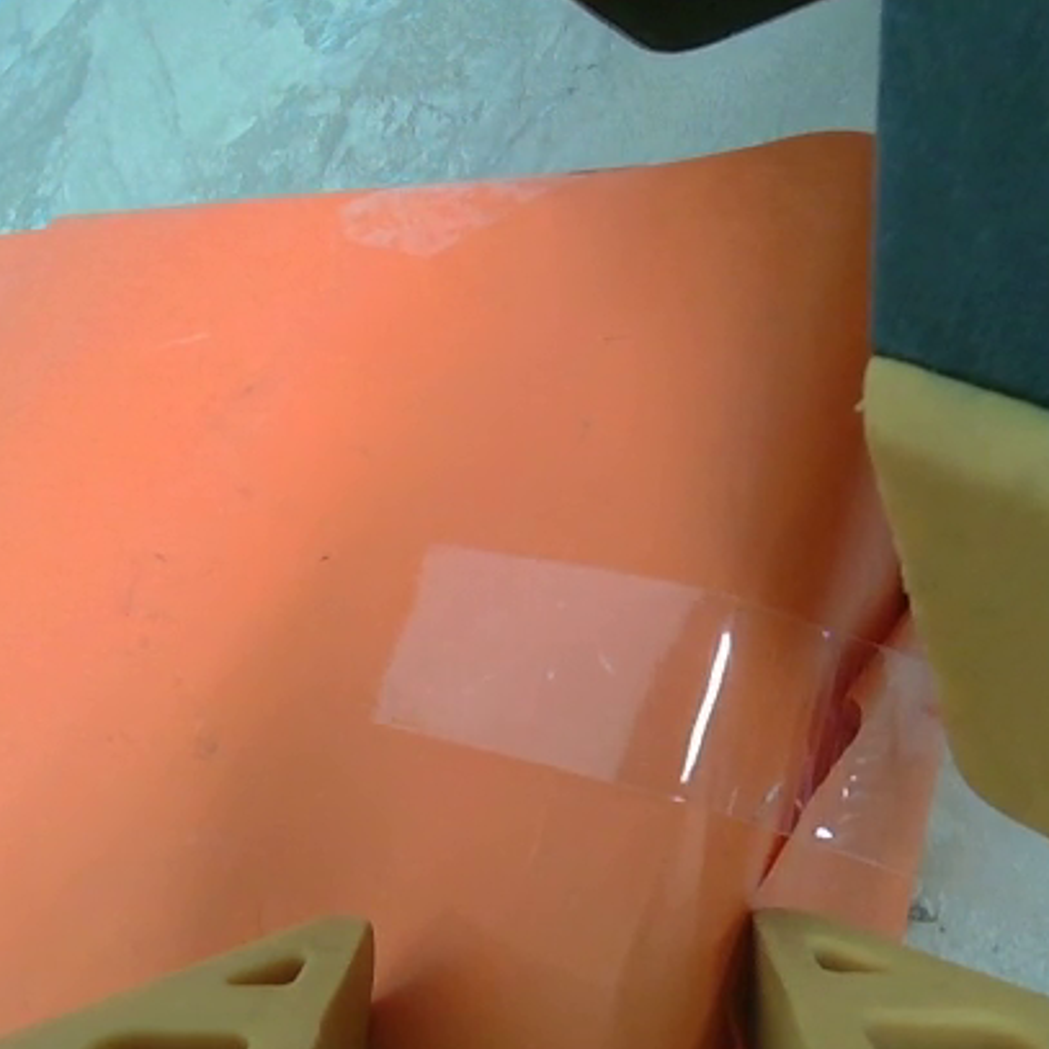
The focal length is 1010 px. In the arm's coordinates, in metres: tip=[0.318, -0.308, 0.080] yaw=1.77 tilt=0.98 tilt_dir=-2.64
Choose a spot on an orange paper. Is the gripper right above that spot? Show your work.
Orange paper: at (101, 490)
Spot straight below the gripper: (555, 960)
Gap right in the image ~ -0.065 m
Gap up in the image ~ 0.063 m
Image right, in the arm's axes = (cos(yaw), sin(yaw)) = (cos(1.77), sin(1.77)) = (-0.198, 0.980)
Image up, in the arm's axes = (-sin(yaw), cos(yaw)) = (-0.980, -0.198)
Move = gap right * image right + gap up * image up = -0.065 * (-0.198, 0.980) + 0.063 * (-0.980, -0.198) = (-0.049, -0.076) m
Target = tip + move = (0.318, -0.308) + (-0.049, -0.076) = (0.269, -0.384) m
Distance to move = sqrt((-0.049)**2 + (-0.076)**2) = 0.090 m
Lined up (within 0.02 m)? 0.090 >= 0.02, so no
